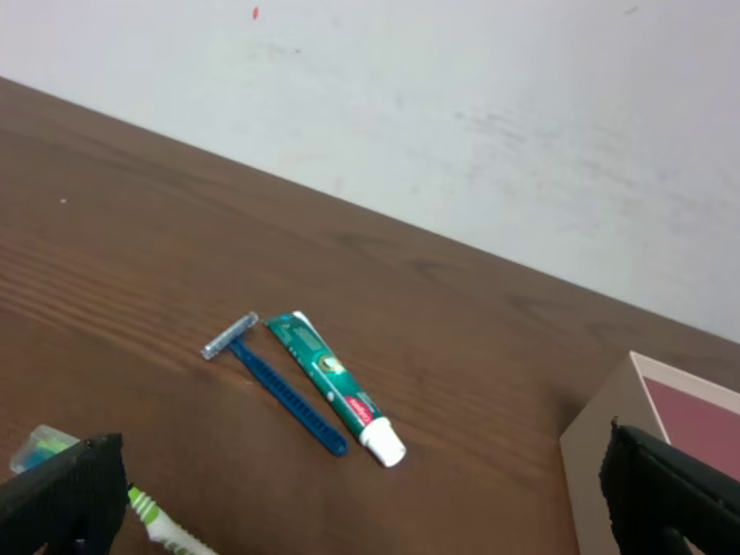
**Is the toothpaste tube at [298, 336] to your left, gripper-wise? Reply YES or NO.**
YES

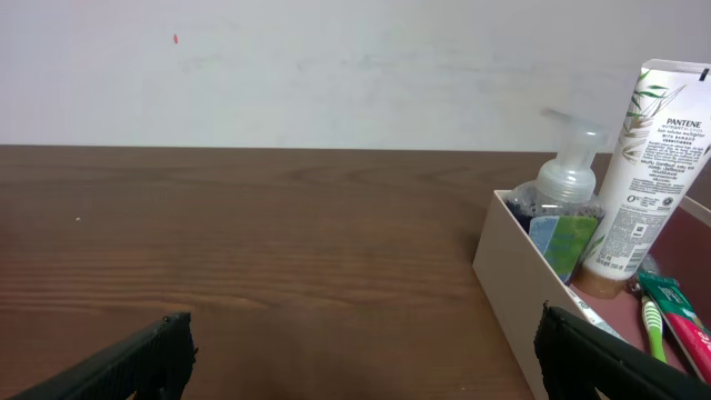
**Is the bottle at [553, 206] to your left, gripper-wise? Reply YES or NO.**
NO

